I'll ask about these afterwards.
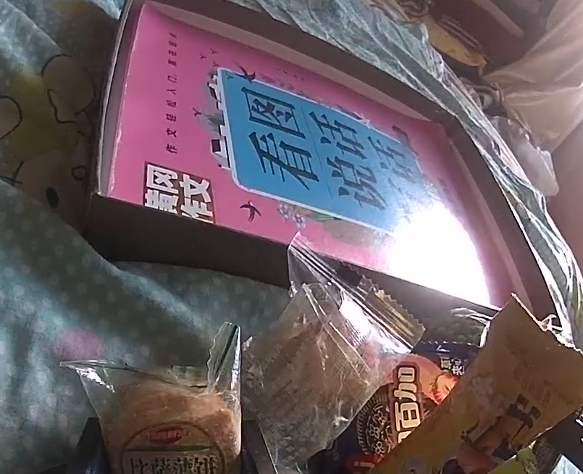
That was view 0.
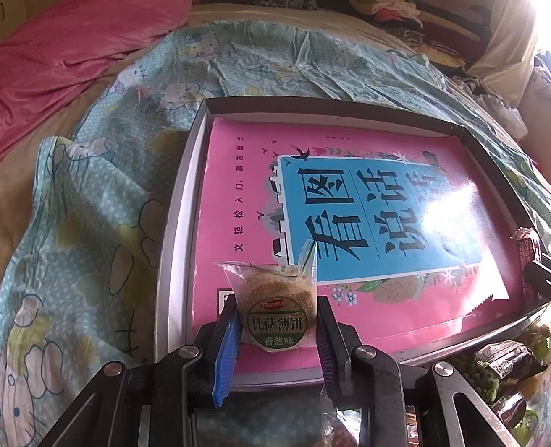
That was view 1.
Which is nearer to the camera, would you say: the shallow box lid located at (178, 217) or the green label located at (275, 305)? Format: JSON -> {"value": "green label"}
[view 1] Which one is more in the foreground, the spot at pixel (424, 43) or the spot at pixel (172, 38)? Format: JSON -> {"value": "spot at pixel (172, 38)"}
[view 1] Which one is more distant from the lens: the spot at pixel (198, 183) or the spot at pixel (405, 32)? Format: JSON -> {"value": "spot at pixel (405, 32)"}
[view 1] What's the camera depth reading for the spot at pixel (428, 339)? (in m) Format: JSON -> {"value_m": 0.126}
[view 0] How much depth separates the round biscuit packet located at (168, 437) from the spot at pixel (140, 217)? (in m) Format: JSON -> {"value_m": 0.038}
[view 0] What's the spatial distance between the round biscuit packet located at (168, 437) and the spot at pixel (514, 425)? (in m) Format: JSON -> {"value_m": 0.087}
